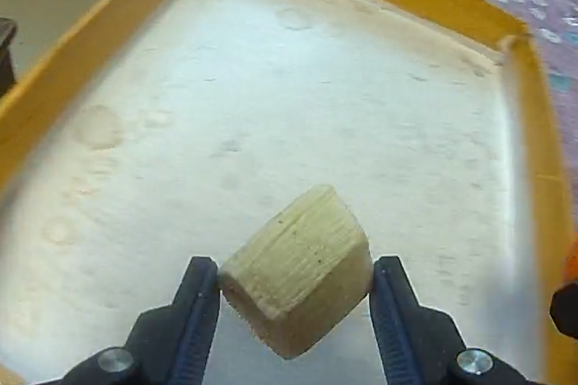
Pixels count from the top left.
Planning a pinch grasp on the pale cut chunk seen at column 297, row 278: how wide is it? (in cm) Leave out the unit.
3.4
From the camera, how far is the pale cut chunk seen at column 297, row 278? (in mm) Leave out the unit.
101
